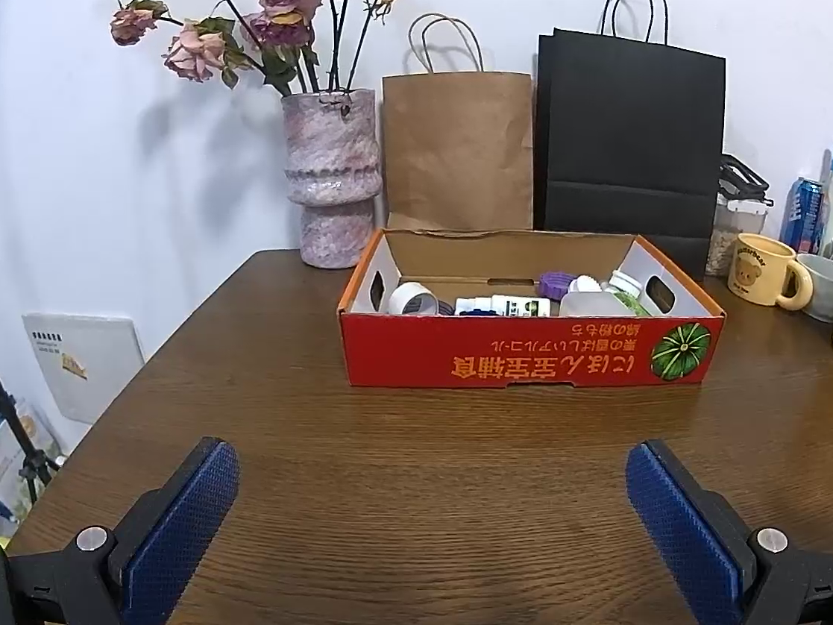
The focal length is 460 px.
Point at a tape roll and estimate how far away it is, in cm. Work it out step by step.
Position in the image: (411, 299)
Edges: (388, 299), (436, 299)
Apparent size = 436 - 388 = 48 px
Actual size ≈ 4.6 cm
Depth = focal length × actual size / apparent size = 460 × 4.6 / 48 = 44.1 cm
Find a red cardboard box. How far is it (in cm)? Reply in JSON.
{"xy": [386, 349], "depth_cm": 35.4}
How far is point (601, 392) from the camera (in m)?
0.36
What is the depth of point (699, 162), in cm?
51.5
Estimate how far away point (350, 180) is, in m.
0.55
